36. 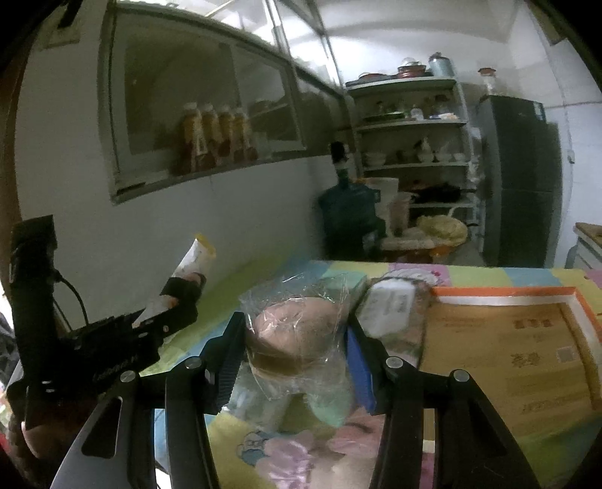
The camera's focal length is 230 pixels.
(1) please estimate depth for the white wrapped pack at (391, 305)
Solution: 24.4 cm
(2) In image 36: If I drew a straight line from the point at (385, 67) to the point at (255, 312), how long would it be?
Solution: 250.3 cm
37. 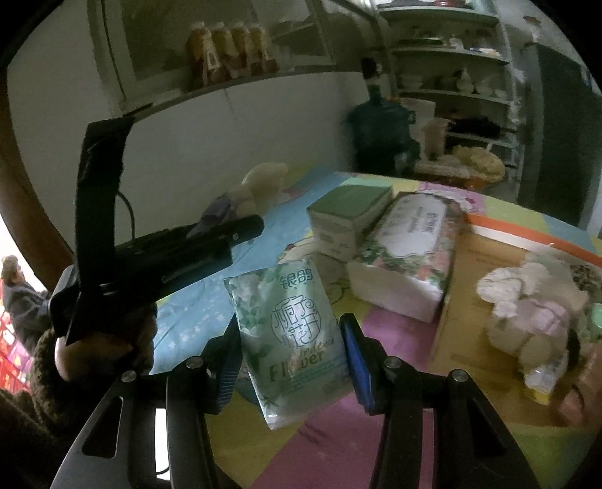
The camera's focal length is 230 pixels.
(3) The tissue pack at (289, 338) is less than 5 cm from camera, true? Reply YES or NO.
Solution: NO
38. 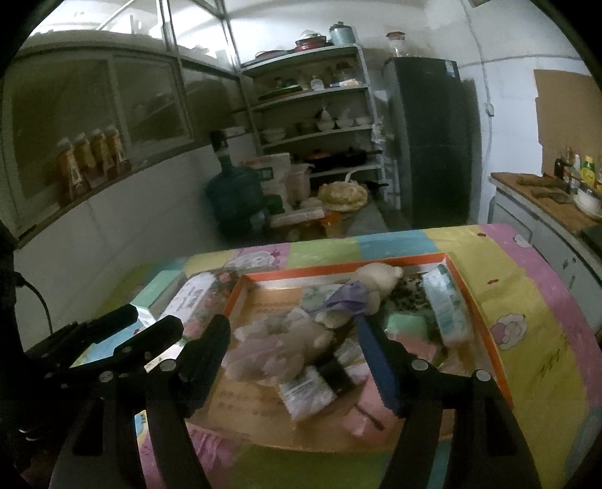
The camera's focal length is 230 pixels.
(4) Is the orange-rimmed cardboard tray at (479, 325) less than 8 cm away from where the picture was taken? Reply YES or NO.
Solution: NO
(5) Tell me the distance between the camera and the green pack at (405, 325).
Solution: 18.5 cm
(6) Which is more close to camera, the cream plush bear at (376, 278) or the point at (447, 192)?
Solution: the cream plush bear at (376, 278)
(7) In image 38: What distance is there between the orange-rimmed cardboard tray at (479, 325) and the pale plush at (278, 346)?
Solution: 20.2 cm
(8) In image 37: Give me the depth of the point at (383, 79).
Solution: 121.8 cm
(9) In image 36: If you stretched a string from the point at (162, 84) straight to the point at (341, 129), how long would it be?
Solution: 167.3 cm
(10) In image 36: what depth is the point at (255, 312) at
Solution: 11.1 cm
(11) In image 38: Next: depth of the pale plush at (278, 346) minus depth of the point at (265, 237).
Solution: -90.3 cm
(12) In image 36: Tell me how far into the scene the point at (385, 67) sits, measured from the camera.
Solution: 155.2 cm
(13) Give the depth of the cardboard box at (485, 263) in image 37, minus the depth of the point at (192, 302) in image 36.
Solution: 2.6 cm
